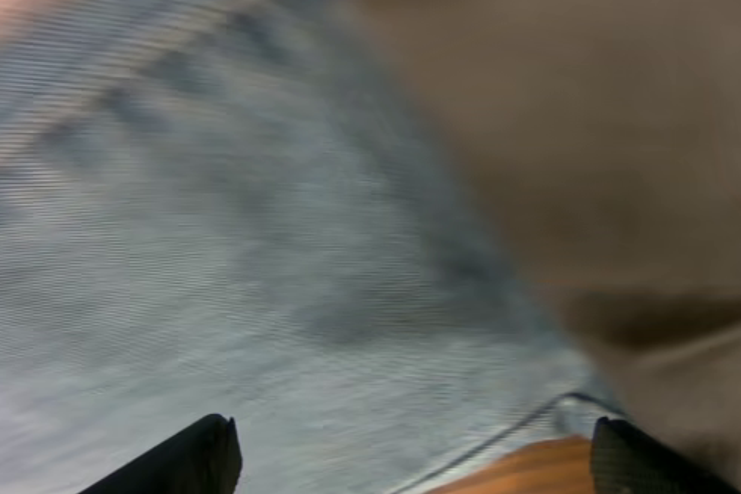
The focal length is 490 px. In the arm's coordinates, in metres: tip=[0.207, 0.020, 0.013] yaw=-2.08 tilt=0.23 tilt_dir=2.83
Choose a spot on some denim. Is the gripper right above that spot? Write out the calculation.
Denim: at (219, 254)
Where the gripper would land: (410, 347)
Gap right in the image: about -0.038 m
Gap up in the image: about 0.028 m
Image right, in the arm's axes = (cos(yaw), sin(yaw)) = (cos(-2.08), sin(-2.08)) = (-0.487, -0.873)
Image up, in the arm's axes = (-sin(yaw), cos(yaw)) = (0.873, -0.487)
Move = gap right * image right + gap up * image up = -0.038 * (-0.487, -0.873) + 0.028 * (0.873, -0.487) = (0.043, 0.020) m
New position = tip + move = (0.207, 0.020) + (0.043, 0.020) = (0.250, 0.040) m
Distance to move = sqrt(0.043^2 + 0.020^2) = 0.047 m
Lined up (within 0.02 m)? 0.047 >= 0.02, so no
